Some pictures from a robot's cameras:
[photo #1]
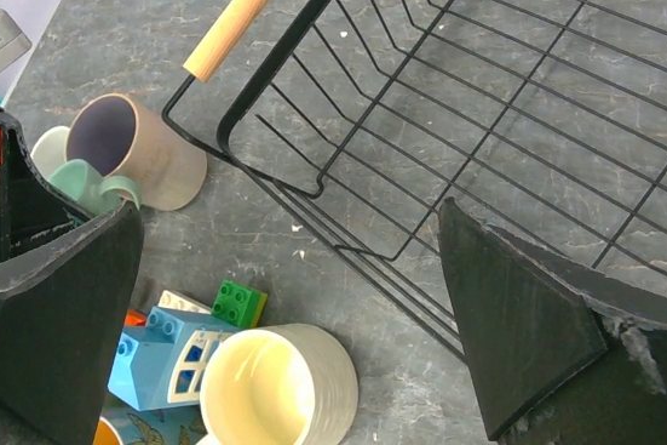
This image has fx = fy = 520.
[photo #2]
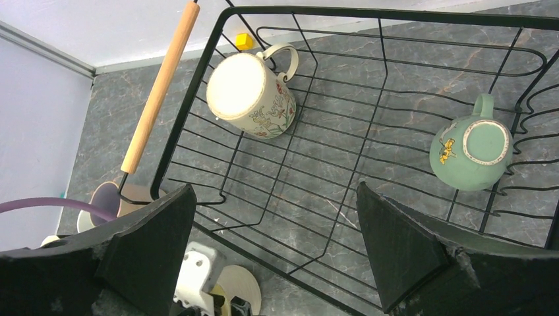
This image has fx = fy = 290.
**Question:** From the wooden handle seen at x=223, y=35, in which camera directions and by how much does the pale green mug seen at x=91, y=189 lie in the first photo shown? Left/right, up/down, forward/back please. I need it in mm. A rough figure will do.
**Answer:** 99 millimetres to the left; 100 millimetres down; 40 millimetres forward.

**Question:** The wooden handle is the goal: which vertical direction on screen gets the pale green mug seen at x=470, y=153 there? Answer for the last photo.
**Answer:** Up.

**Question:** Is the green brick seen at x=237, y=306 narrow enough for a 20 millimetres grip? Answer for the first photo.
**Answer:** No.

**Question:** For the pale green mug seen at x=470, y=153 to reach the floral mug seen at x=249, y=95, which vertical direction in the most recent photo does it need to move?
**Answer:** Up.

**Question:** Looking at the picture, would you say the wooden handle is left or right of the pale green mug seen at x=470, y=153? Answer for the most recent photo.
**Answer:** Left.

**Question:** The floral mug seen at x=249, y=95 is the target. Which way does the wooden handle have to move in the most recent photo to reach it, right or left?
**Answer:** Right.

